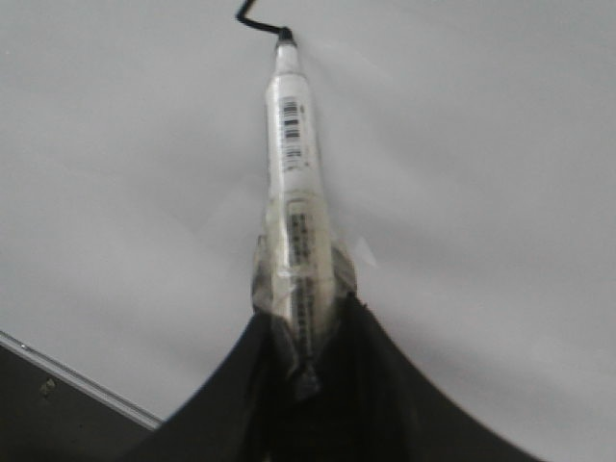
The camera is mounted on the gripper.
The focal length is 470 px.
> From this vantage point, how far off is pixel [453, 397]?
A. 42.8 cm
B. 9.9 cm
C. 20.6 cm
C. 20.6 cm
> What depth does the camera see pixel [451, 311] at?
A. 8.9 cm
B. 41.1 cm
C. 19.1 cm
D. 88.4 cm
C. 19.1 cm
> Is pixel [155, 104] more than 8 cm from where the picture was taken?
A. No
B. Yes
B. Yes
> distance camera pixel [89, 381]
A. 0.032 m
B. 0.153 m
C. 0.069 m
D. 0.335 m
D. 0.335 m
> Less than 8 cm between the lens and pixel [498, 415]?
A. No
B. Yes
A. No
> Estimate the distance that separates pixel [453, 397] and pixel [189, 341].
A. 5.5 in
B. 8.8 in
A. 5.5 in
